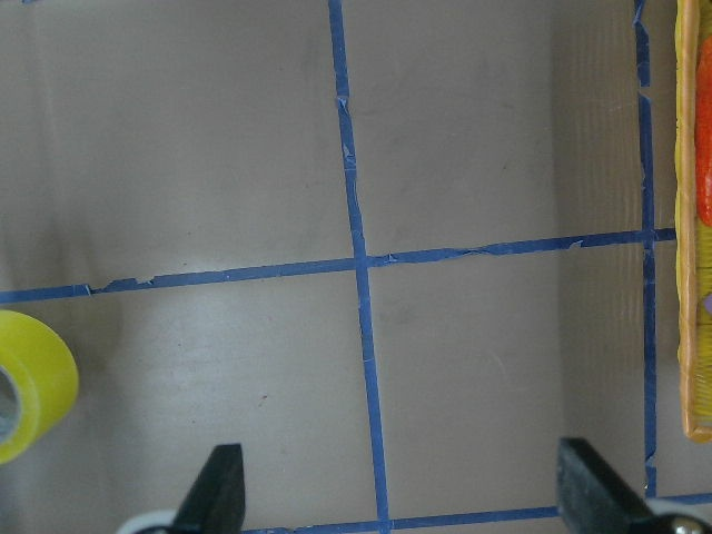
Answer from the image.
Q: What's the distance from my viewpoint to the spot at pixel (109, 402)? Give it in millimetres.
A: 449
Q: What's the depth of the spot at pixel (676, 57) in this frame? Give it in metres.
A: 0.362
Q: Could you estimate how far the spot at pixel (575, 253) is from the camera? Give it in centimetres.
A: 42.2
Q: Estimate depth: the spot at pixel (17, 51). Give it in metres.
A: 0.408
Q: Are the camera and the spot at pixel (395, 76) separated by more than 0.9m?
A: no
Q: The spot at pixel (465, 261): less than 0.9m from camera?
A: yes
